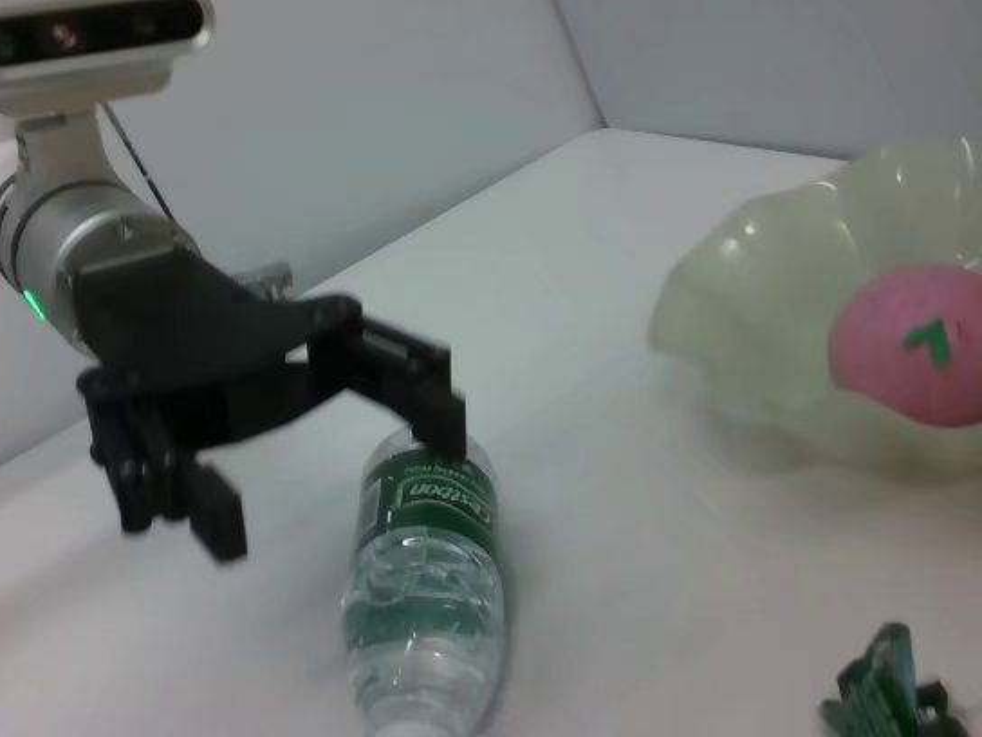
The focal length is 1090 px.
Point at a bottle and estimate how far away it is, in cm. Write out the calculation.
Position in the image: (426, 597)
Endpoints: (349, 583), (500, 583)
Apparent span = 500 - 349 = 151 px
Actual span ~ 5.6 cm
Depth = focal length * actual span / apparent span = 1090 * 5.6 / 151 = 40.4 cm
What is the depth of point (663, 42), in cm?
78.2
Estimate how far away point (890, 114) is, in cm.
62.3
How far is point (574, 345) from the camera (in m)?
0.607
